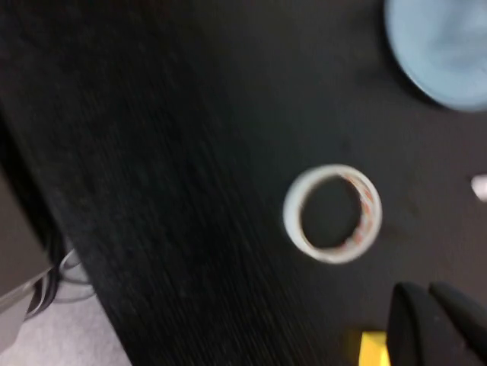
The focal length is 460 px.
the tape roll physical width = 4.0 inches
